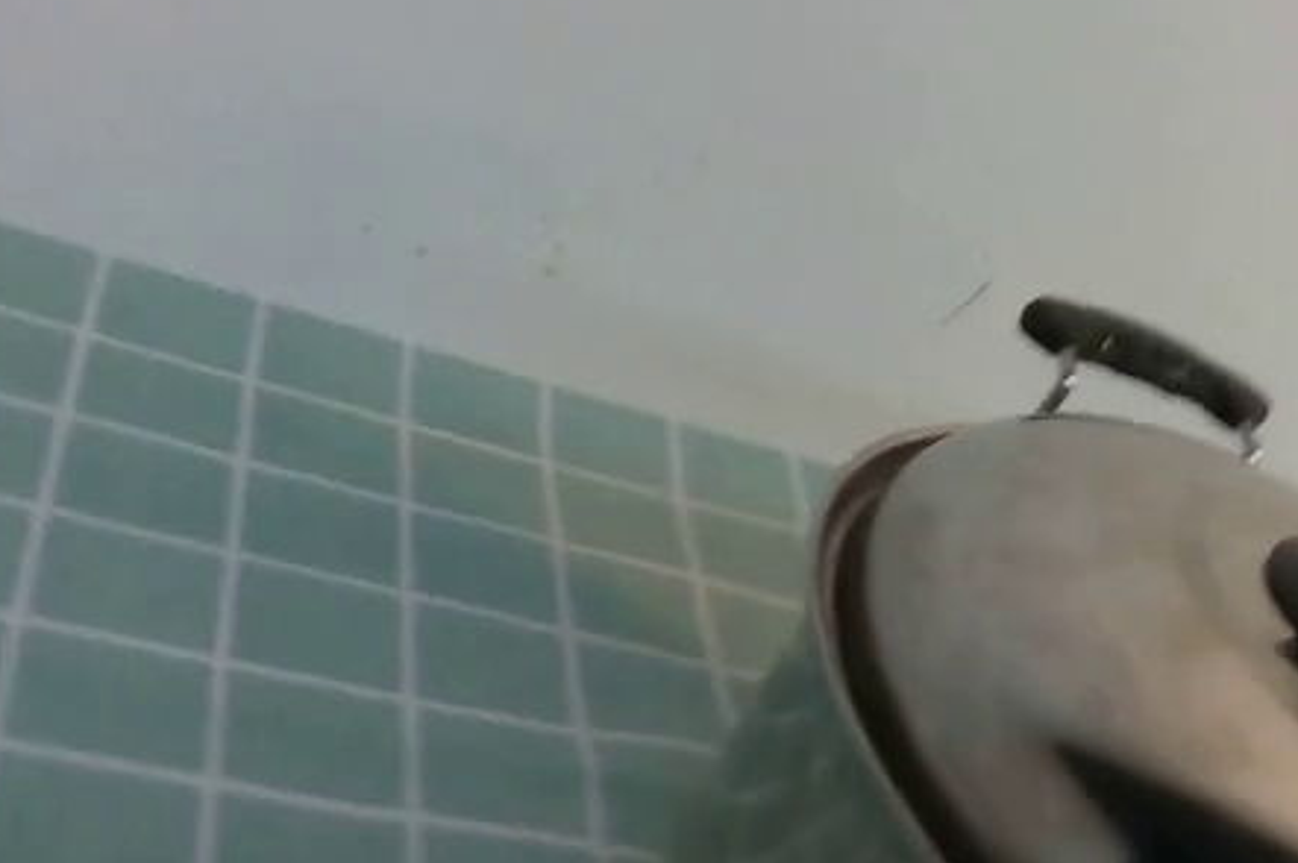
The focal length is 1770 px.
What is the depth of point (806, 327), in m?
0.64
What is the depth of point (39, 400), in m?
0.51
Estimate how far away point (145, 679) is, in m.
0.44
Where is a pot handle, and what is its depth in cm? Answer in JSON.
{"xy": [1079, 333], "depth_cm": 54.2}
